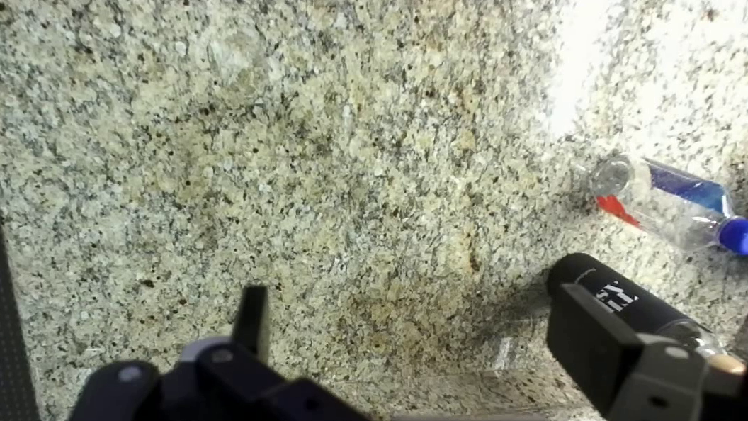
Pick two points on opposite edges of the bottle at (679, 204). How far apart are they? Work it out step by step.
Actual size ≈ 7.4 cm
Edge pixels: (667, 239), (690, 174)
Apparent size = √((690 − 667)² + (239 − 174)²) = 69 px
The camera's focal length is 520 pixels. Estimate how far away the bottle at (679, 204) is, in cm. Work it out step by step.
Depth = focal length × actual size / apparent size = 520 × 7.4 / 69 = 55.8 cm
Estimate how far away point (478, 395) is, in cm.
66.1
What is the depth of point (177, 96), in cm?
48.3
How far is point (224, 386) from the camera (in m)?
0.105
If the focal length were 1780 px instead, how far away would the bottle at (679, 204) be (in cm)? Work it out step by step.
Depth = focal length × actual size / apparent size = 1780 × 7.4 / 69 = 190.9 cm
